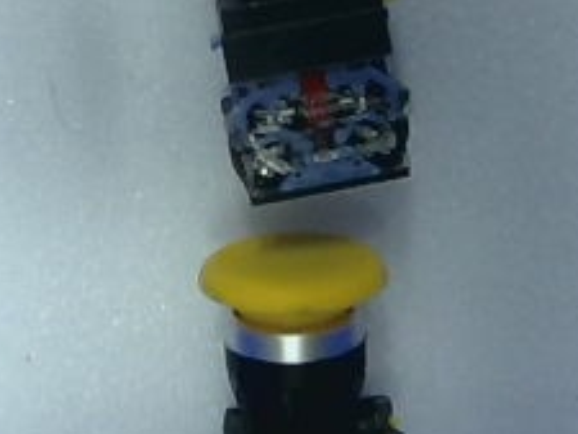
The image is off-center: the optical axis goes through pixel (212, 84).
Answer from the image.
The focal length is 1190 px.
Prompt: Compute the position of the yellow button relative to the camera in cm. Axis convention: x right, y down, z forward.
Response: (1.5, 4.0, 23.6)

